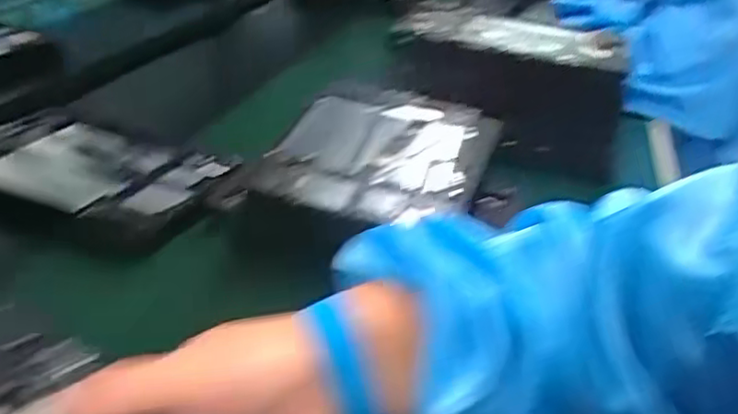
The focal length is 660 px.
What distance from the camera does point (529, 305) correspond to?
0.272 m

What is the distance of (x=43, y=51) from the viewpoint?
81.6 cm

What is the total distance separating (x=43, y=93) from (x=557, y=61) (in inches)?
24.86

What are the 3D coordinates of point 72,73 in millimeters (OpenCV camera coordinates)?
(-390, -176, 855)

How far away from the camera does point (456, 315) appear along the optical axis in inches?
10.65

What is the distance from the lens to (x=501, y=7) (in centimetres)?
122.3

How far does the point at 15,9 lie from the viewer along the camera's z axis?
1.130 meters

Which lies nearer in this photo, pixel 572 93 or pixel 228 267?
pixel 228 267

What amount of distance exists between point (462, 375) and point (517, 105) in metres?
0.453

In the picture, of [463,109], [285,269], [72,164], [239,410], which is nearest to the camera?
[239,410]

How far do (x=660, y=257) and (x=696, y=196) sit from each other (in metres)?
0.029

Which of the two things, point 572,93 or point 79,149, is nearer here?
point 79,149

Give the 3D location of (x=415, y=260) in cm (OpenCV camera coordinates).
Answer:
(2.0, 2.4, 28.8)

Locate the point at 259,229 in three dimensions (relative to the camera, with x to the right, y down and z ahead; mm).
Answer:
(-80, 16, 476)

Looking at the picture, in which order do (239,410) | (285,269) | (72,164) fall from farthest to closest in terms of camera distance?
(72,164), (285,269), (239,410)

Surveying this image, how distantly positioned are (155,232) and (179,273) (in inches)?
1.56

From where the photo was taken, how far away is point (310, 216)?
46.0cm

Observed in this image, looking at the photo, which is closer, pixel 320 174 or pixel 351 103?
pixel 320 174

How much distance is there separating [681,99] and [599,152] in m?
0.264

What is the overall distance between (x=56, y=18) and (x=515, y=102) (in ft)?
3.040

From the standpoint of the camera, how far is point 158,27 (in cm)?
134.0

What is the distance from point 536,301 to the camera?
274 millimetres

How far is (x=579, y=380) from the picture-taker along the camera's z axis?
11.08 inches
